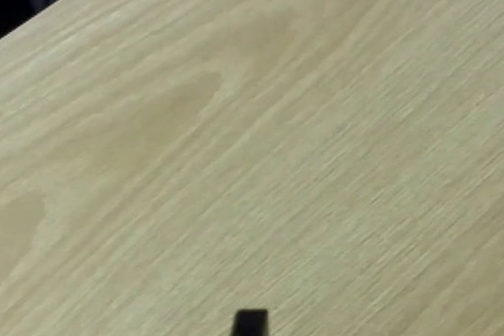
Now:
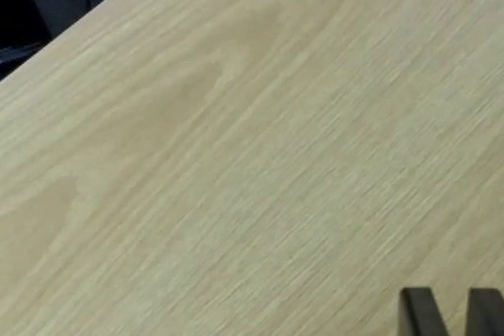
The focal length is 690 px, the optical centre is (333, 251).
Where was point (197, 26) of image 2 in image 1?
[196, 26]
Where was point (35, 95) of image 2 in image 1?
[0, 89]
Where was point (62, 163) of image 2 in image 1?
[29, 176]
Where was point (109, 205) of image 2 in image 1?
[80, 231]
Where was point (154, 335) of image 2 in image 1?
out of view
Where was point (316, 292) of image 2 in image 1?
out of view
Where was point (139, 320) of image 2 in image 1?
out of view
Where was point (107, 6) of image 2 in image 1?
out of view
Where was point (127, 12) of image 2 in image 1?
out of view
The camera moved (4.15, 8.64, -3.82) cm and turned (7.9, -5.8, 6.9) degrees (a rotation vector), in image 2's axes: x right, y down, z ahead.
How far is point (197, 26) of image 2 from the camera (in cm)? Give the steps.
Match in image 1: (196, 26)
Lens distortion: small
Without the rotation = (196, 26) rotated by (-7.9, 5.8, -6.9) degrees = (252, 143)
Parallax in y = 143 - 26 = 117 px
Pixels from centre = 143 - 251 = -108 px
Depth = (focal length * move down - pixels from centre * move ahead) / parallax = (690 * 8.64 - (-108) * (-3.82)) / 117 = (5961.6 - 412.56) / 117 = 5549.04 / 117 = 47.4 cm
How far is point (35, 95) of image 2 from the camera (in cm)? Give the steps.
Match in image 1: (0, 89)
Lens distortion: small
Without the rotation = (0, 89) rotated by (-7.9, 5.8, -6.9) degrees = (77, 226)
Parallax in y = 226 - 95 = 131 px
Pixels from centre = 226 - 251 = -25 px
Depth = (focal length * move down - pixels from centre * move ahead) / parallax = (690 * 8.64 - (-25) * (-3.82)) / 131 = (5961.6 - 95.5) / 131 = 5866.1 / 131 = 44.8 cm
